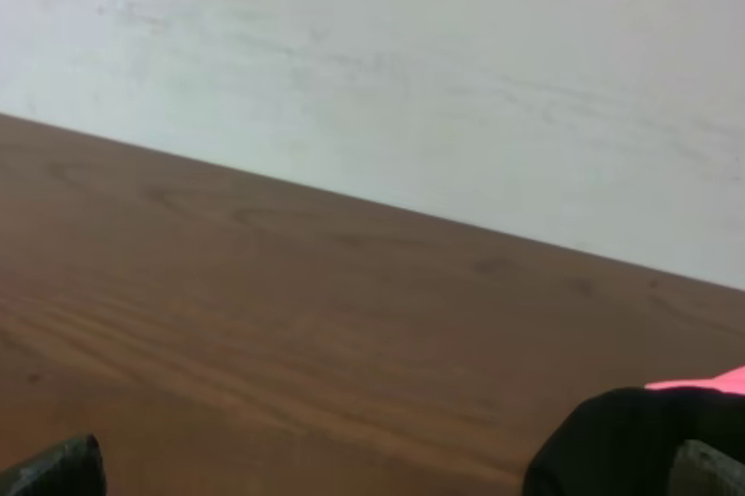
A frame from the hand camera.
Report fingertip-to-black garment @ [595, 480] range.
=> 21.8 centimetres
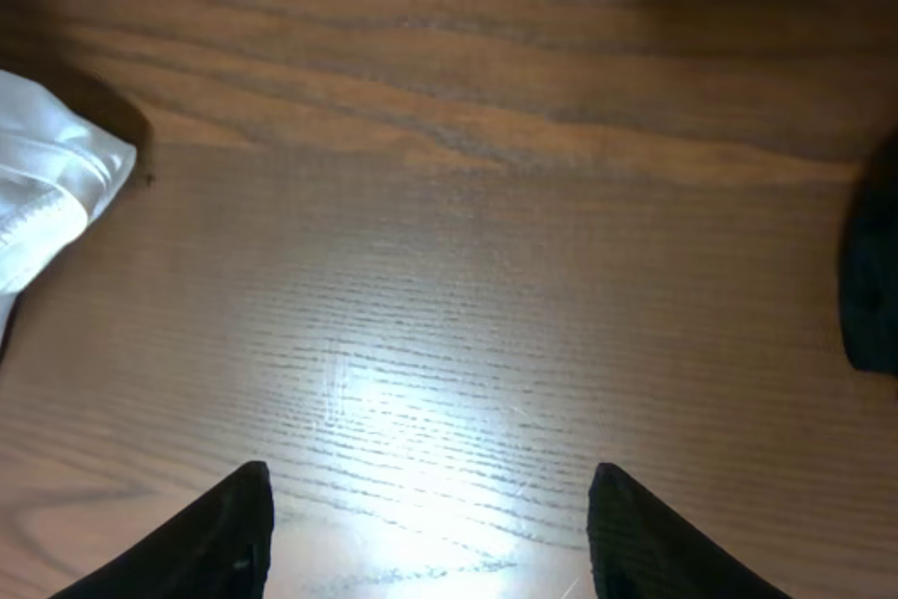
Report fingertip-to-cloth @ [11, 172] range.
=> 25.3 centimetres
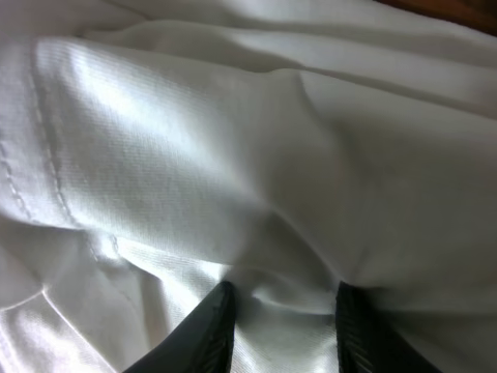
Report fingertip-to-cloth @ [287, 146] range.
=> 4.5 centimetres
